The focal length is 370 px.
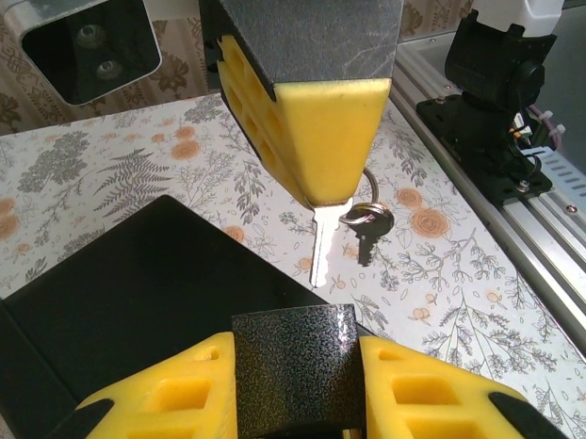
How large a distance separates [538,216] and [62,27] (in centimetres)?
43.1

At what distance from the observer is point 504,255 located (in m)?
0.354

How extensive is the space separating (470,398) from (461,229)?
34.6cm

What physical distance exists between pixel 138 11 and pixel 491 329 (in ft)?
1.087

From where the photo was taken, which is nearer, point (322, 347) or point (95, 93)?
point (322, 347)

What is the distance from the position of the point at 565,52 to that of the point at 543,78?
0.341m

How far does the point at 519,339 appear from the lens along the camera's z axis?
0.301 m

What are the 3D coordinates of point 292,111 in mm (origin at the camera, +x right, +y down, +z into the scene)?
(0, -30, 102)

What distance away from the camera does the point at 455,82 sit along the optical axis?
0.391 m

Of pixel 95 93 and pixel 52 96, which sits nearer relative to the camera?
pixel 95 93

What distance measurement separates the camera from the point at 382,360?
78 mm

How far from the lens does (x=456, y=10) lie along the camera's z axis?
25.42 inches

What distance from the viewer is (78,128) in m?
0.565

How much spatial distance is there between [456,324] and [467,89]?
9.50 inches

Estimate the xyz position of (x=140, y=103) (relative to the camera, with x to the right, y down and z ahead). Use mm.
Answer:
(-268, -205, 644)

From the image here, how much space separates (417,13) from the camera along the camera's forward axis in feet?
2.084

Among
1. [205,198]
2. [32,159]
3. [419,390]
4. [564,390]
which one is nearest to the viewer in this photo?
[419,390]

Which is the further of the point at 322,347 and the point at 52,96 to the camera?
the point at 52,96

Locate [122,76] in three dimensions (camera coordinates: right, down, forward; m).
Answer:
(-0.067, -0.056, 0.144)

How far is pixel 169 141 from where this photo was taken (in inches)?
20.55

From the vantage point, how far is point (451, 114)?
0.487m

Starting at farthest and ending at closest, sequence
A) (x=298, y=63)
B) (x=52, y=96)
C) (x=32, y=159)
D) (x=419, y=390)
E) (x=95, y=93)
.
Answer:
(x=52, y=96) → (x=32, y=159) → (x=95, y=93) → (x=298, y=63) → (x=419, y=390)

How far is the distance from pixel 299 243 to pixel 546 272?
0.237 m
